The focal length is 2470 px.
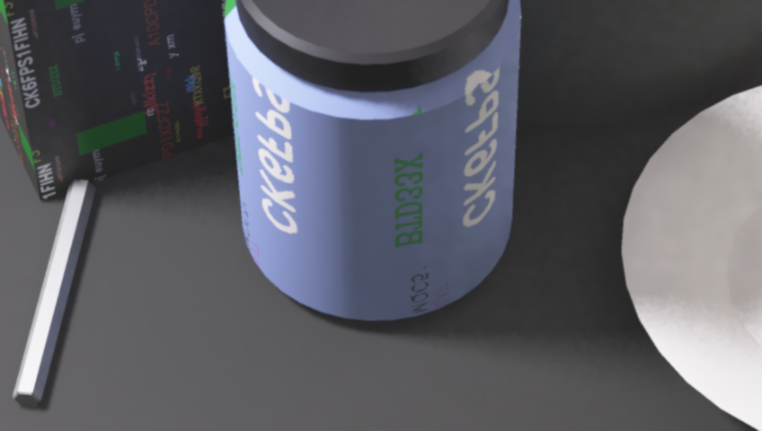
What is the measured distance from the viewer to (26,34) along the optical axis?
2.326 ft

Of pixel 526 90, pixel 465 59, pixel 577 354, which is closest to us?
pixel 465 59

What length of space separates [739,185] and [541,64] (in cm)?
7.1

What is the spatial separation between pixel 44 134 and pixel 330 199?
10.6cm

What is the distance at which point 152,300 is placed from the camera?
29.09 inches

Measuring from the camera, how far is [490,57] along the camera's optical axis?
66.7cm

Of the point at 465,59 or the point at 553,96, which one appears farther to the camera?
the point at 553,96

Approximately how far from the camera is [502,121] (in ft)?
2.265

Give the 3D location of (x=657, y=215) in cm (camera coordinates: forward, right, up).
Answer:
(73.9, 8.3, 0.0)

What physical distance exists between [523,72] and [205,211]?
107mm

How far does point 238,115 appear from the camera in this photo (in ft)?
2.282

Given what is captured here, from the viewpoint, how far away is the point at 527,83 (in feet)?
2.521

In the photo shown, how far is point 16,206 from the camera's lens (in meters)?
0.763

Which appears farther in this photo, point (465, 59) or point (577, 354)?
point (577, 354)

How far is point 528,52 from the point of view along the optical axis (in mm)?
757

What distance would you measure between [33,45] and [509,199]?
5.74 inches

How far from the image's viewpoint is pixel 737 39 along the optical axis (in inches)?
30.28

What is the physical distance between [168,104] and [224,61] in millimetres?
22

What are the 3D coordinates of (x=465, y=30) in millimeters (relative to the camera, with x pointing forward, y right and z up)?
(651, 22, 49)

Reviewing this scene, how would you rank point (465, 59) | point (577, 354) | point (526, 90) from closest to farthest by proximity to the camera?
point (465, 59) → point (577, 354) → point (526, 90)

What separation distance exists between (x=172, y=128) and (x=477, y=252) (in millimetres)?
109

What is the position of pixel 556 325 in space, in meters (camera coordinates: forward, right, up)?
(0.731, 0.052, -0.033)
